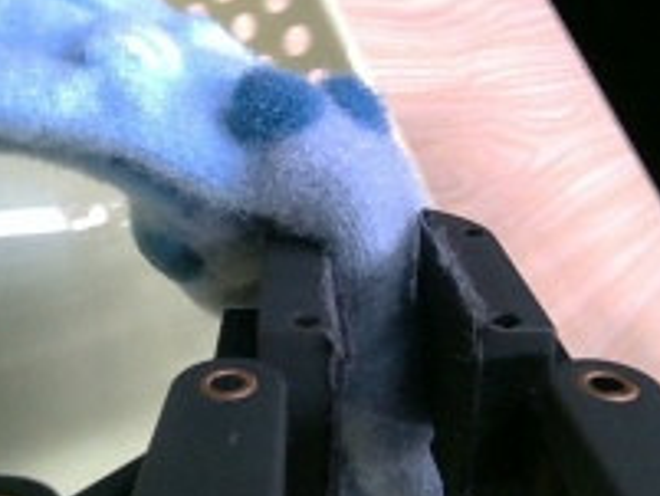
camera proximity pixel (412, 372) vs pixel (27, 343) = pixel (412, 372)
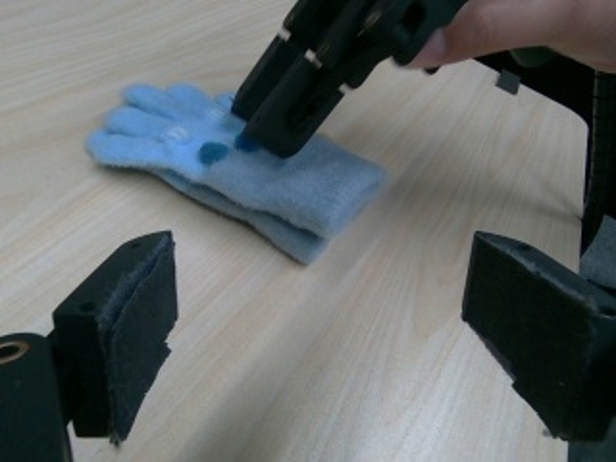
camera proximity the light blue fleece glove at pixel (262, 187) vs pixel (51, 37) = the light blue fleece glove at pixel (262, 187)
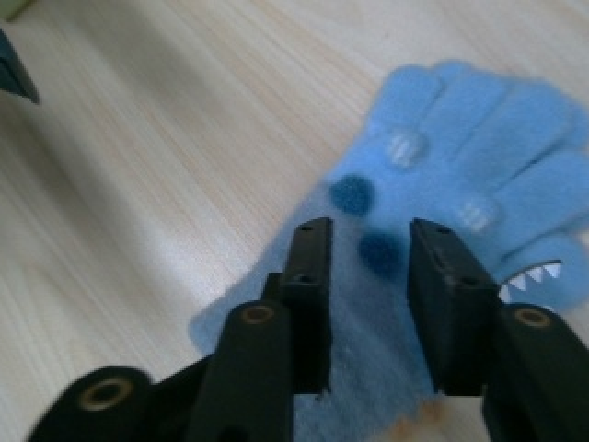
camera proximity pixel (172, 328) vs pixel (527, 72) = pixel (527, 72)
